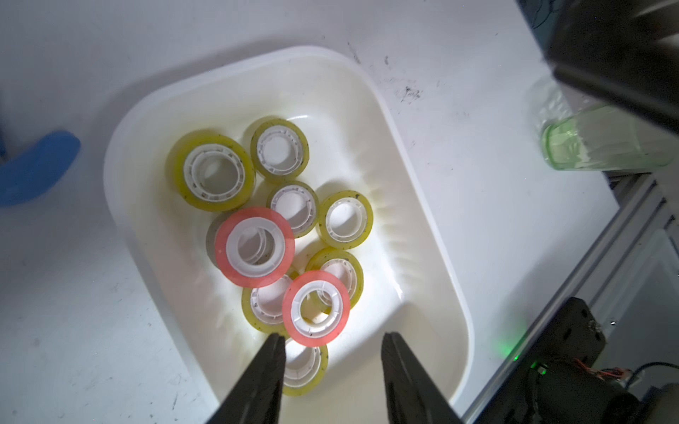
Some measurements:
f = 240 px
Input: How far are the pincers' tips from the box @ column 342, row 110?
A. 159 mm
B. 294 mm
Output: A
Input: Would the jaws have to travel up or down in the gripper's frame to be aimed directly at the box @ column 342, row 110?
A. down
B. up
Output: B
